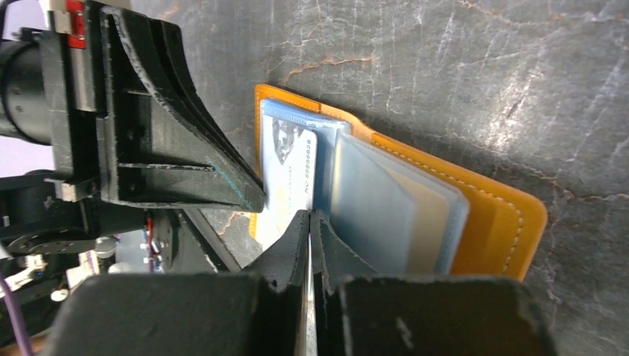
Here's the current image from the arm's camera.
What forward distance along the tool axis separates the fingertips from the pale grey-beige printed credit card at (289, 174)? 2.3 centimeters in the pointing direction.
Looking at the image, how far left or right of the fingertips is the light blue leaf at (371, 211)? 2.4 centimeters right to line up with the light blue leaf at (371, 211).
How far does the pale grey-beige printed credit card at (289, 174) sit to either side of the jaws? Roughly 1.1 centimeters left for the pale grey-beige printed credit card at (289, 174).
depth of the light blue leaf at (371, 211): About 12.8 centimeters from the camera.
